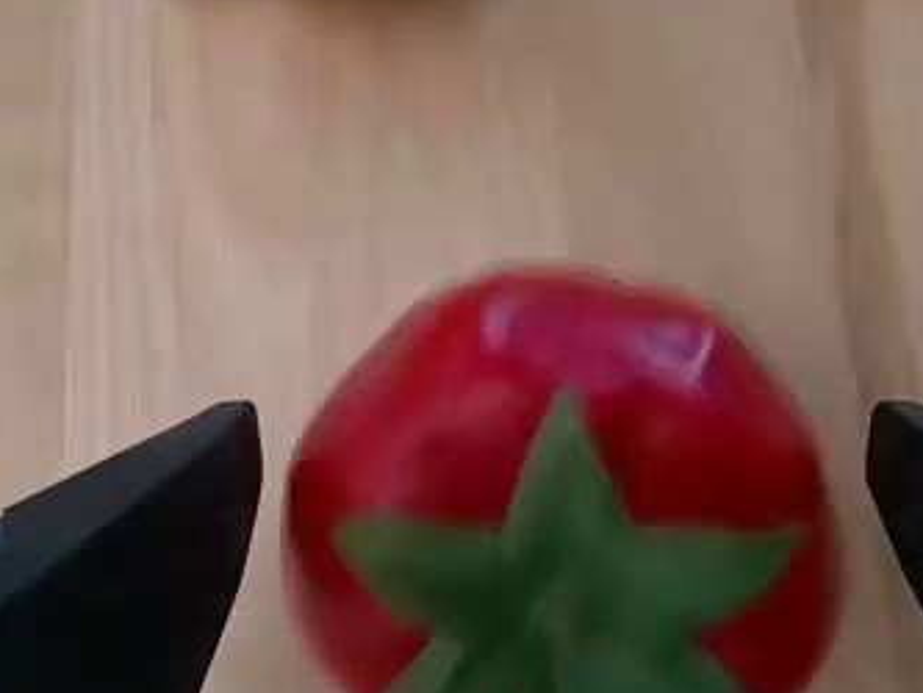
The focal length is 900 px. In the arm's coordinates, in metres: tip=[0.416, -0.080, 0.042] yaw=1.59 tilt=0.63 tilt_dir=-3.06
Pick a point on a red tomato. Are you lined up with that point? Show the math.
Red tomato: at (558, 522)
Where the gripper would land, going straight down: (569, 459)
Error right in the picture: about -0.002 m
Error up in the picture: about -0.008 m
Picture right, in the arm's axes = (cos(yaw), sin(yaw)) = (cos(1.59), sin(1.59)) = (-0.019, 1.000)
Picture up, in the arm's axes = (-sin(yaw), cos(yaw)) = (-1.000, -0.019)
Move = error right * picture right + error up * picture up = -0.002 * (-0.019, 1.000) + (-0.008) * (-1.000, -0.019) = (0.008, -0.002) m
Goal = tip + move = (0.416, -0.080) + (0.008, -0.002) = (0.424, -0.082) m
Distance to move = sqrt(0.008^2 + (-0.002)^2) = 0.008 m
Lined up (within 0.02 m)? 0.008 < 0.02, so yes
